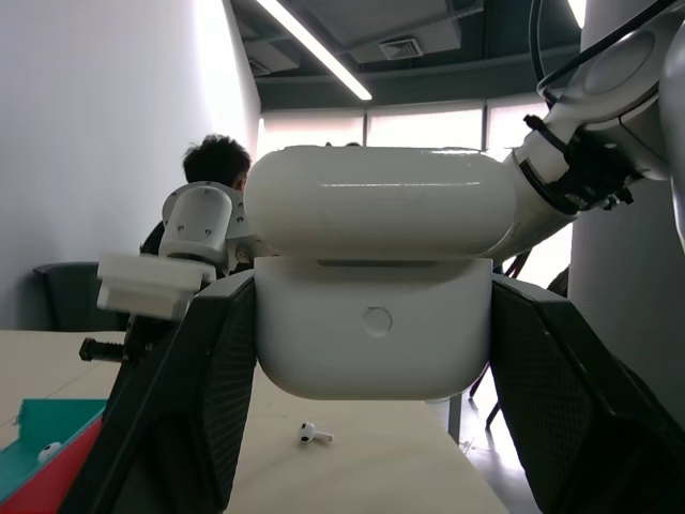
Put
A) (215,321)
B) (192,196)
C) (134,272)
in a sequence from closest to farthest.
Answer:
(215,321) < (134,272) < (192,196)

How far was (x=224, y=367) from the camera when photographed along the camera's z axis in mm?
68

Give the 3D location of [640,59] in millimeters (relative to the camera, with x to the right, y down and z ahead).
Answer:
(176, -118, 246)

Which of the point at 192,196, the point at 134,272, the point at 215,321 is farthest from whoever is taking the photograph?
the point at 192,196

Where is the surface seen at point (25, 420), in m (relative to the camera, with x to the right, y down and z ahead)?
(-0.227, 0.115, 0.300)

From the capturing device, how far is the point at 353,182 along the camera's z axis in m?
0.075

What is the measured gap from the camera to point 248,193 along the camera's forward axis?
0.078 meters

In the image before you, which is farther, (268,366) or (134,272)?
(134,272)

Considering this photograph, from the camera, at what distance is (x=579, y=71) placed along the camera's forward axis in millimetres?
287

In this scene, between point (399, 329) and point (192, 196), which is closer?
point (399, 329)

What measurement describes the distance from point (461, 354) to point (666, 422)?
35 mm

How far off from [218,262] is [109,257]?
0.304ft

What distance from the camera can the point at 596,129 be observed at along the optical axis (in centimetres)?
26.6

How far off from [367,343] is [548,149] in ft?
0.855

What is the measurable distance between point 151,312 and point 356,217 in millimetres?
173

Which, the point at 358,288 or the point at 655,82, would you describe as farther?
the point at 655,82

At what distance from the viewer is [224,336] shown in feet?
0.227

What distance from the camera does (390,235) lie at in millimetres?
76

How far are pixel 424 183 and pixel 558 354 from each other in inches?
1.39

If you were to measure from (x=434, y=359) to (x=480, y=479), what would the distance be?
0.307 m

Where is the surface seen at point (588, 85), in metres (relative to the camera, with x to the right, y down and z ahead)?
(0.160, -0.114, 0.272)

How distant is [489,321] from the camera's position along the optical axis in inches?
3.53

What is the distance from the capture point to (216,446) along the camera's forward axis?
6.5 cm
